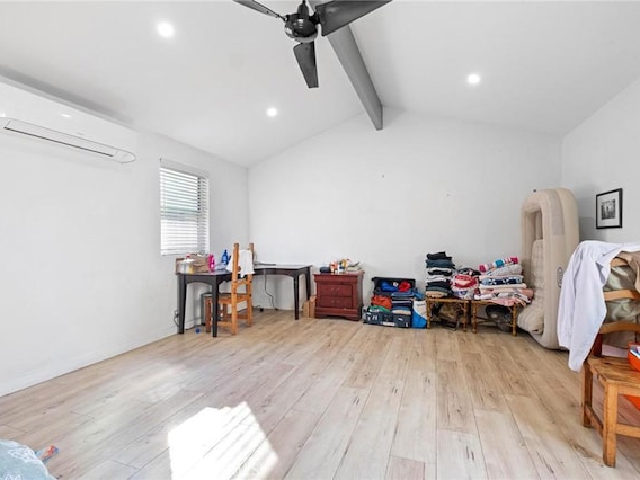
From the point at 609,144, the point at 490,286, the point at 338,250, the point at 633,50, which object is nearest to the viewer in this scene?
the point at 633,50

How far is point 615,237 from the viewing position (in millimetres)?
2963

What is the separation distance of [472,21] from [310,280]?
3904mm

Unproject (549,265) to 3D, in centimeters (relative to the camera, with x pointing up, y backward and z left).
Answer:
(-26, -328, -233)

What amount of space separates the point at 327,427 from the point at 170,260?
9.83 feet

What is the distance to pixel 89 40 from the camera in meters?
2.39

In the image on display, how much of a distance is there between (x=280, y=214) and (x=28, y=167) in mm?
3341

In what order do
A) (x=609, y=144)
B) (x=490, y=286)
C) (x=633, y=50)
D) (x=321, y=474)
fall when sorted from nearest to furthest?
(x=321, y=474) < (x=633, y=50) < (x=609, y=144) < (x=490, y=286)

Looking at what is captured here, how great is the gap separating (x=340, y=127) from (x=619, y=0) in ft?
11.7

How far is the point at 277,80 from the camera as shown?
354 centimetres

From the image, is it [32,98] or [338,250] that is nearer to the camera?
[32,98]

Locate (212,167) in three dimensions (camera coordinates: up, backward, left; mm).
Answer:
(1100, -4892, 1626)

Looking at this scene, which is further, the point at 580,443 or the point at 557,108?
the point at 557,108

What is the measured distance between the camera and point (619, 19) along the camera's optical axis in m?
2.12

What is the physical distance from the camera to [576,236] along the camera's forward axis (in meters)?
3.26

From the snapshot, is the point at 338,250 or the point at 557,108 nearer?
the point at 557,108

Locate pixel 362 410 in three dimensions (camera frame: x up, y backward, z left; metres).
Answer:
(-1.17, -2.21, -0.29)

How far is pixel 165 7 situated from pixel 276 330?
11.4 ft

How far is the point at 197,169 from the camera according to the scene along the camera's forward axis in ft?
15.1

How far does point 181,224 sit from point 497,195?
4.37 metres

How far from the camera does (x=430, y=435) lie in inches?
75.4

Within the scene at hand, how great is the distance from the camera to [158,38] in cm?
253

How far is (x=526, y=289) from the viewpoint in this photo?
3.84 metres
